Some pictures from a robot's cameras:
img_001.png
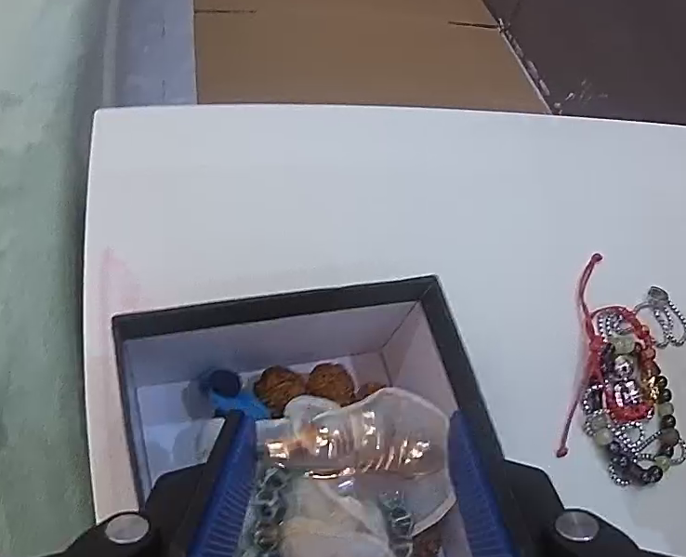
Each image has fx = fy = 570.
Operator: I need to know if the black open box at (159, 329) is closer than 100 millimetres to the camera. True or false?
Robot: False.
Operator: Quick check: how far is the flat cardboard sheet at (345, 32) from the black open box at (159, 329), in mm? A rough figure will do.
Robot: 1051 millimetres.
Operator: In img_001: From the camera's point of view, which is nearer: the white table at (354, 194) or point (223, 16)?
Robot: The white table at (354, 194).
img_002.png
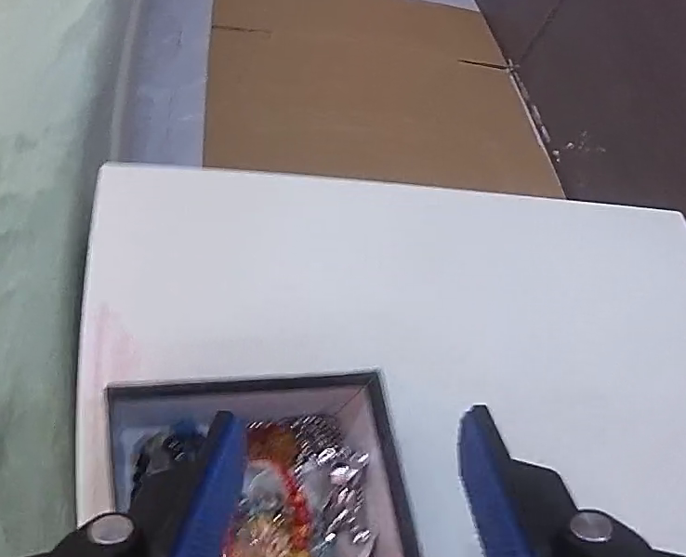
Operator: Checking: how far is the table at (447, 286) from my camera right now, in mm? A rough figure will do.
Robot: 323 millimetres.
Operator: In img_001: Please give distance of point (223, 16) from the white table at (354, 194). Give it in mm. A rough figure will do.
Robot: 927 millimetres.
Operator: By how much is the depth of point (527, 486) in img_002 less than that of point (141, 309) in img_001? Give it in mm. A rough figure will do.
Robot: 128 millimetres.
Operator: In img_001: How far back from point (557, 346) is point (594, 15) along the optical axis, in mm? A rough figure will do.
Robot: 659 millimetres.
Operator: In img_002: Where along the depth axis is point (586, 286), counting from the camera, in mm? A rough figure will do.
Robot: 355 millimetres.
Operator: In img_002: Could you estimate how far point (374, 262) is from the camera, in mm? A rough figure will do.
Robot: 317 millimetres.
